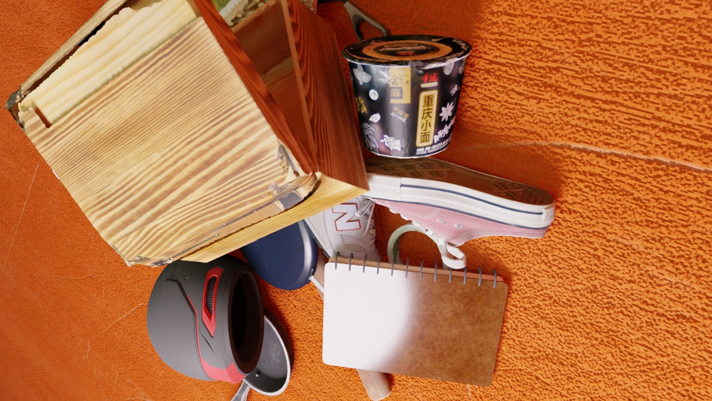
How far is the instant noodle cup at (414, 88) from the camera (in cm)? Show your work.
Opposite edges: (342, 50), (471, 50)
Actual span ≈ 14.4 cm
Apparent span = 471 - 342 = 129 px
Focal length ≈ 510 px
Distance from the camera = focal length * actual span / apparent span = 510 * 14.4 / 129 = 56.9 cm
